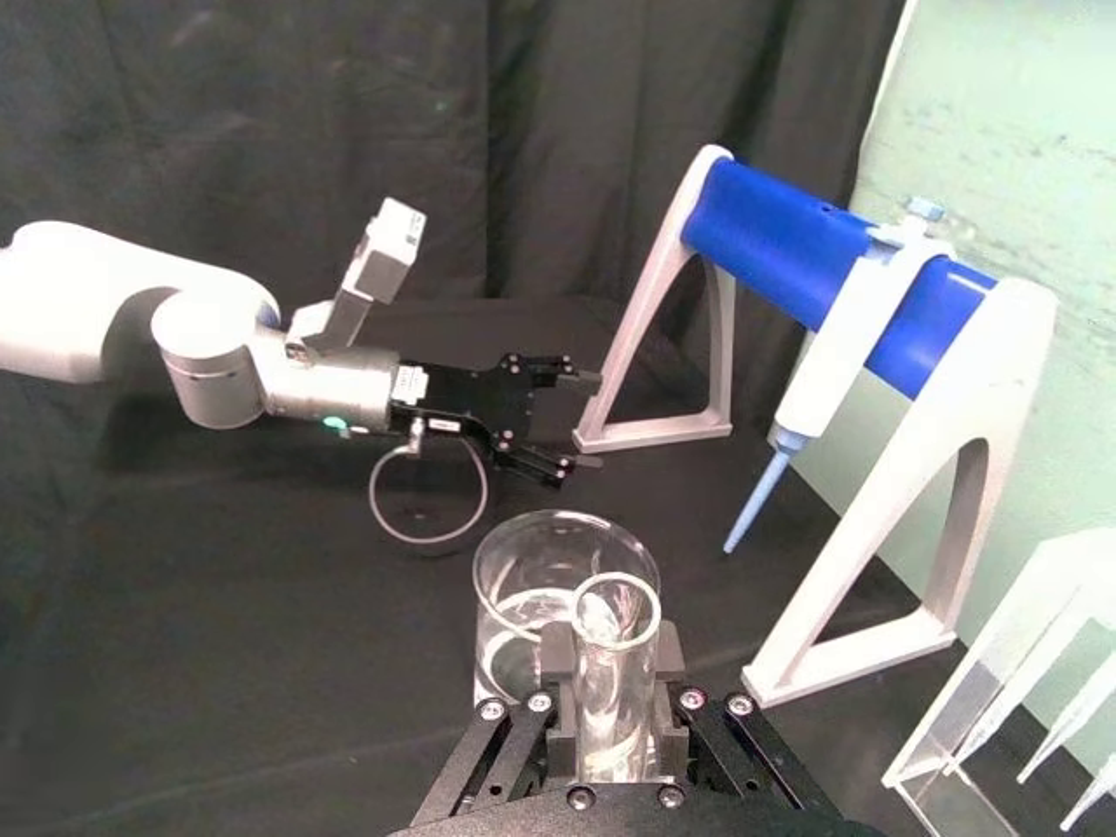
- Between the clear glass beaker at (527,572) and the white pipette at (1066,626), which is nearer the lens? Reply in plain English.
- Between the white pipette at (1066,626) and the clear glass beaker at (527,572), the one more in the foreground is the white pipette.
